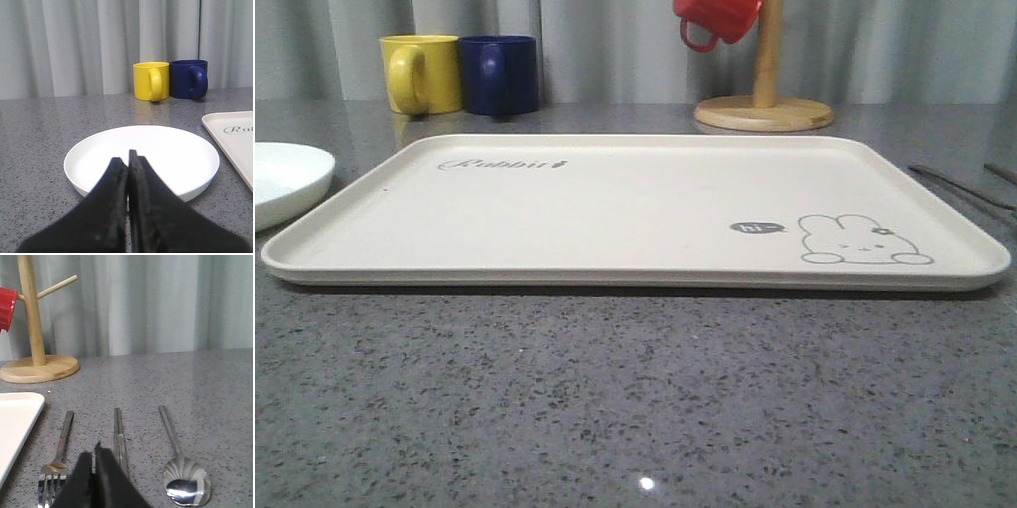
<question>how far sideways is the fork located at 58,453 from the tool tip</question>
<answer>left by 3.6 cm</answer>
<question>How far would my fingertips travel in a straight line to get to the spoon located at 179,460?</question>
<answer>about 19.1 cm</answer>
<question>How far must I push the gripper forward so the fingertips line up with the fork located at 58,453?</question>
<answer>about 17.9 cm</answer>
